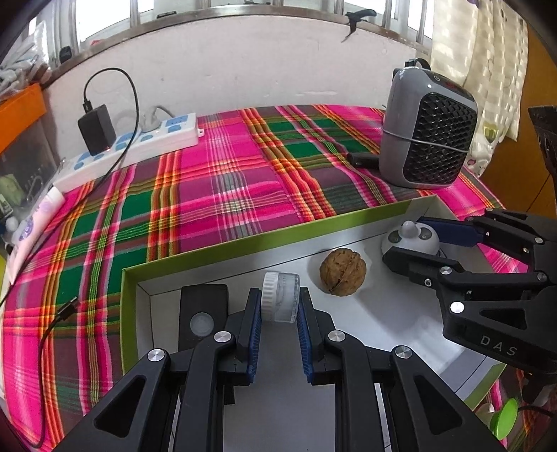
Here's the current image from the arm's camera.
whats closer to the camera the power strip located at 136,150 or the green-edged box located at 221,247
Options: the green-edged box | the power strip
the green-edged box
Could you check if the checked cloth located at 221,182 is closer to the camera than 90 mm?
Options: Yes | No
No
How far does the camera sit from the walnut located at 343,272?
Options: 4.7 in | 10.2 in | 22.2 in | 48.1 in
4.7 in
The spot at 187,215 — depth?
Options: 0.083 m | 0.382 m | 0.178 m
0.178 m
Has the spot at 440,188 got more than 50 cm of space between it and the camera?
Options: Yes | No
No
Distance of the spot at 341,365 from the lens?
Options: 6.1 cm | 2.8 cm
6.1 cm
